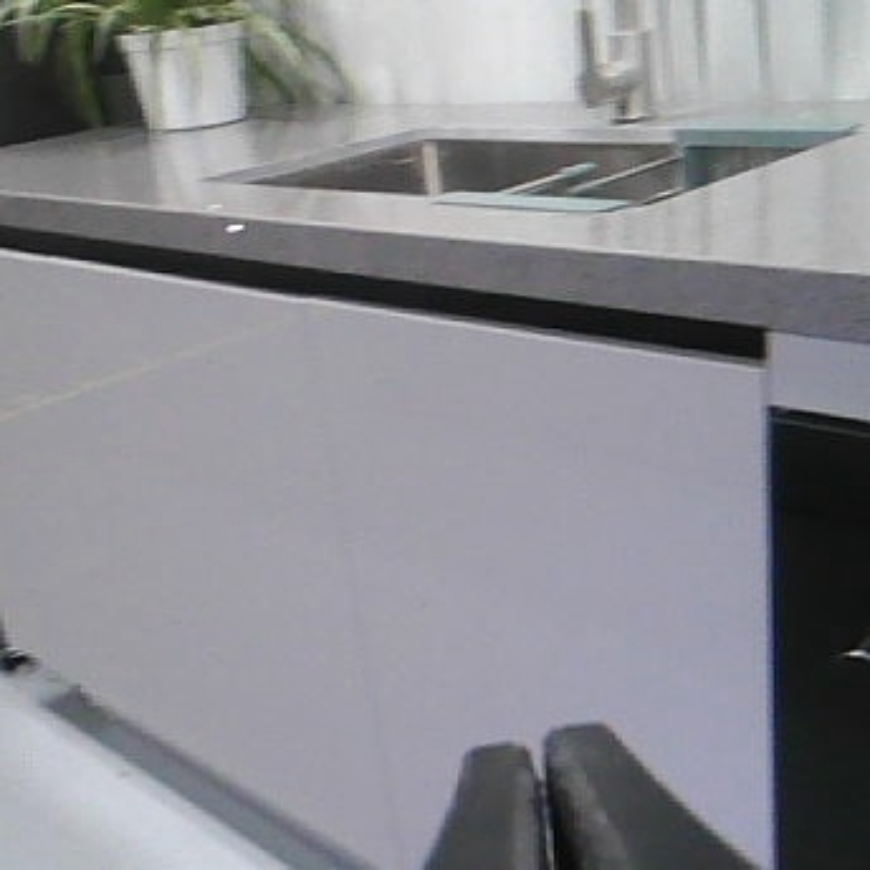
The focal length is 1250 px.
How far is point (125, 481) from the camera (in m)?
1.437
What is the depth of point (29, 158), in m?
1.686
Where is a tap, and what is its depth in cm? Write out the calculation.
Position in the image: (620, 82)
Edges: (582, 61), (651, 61)
Size in pixels = 651 - 582 = 69 px
Physical size ≈ 8.5 cm
Distance = focal length * physical size / size in pixels = 1250 * 8.5 / 69 = 154.0 cm
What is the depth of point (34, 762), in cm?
180.5
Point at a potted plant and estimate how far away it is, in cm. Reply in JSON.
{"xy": [188, 49], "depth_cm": 169.6}
